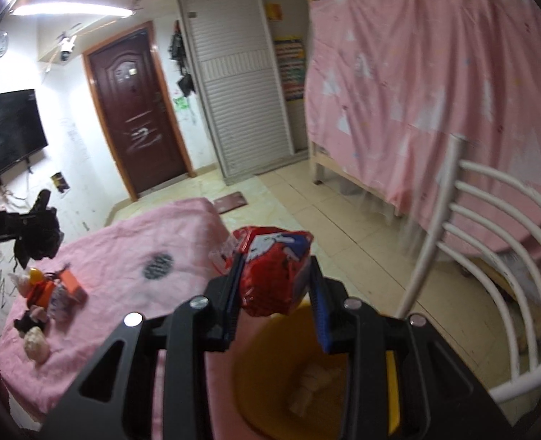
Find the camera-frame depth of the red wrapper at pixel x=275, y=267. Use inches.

3.9

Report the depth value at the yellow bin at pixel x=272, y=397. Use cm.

30.4

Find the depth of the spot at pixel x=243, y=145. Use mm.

2024

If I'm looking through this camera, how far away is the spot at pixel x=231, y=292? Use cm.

9.3

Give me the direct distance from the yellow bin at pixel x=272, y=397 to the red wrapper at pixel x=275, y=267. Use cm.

36.0

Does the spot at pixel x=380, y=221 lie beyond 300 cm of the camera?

no

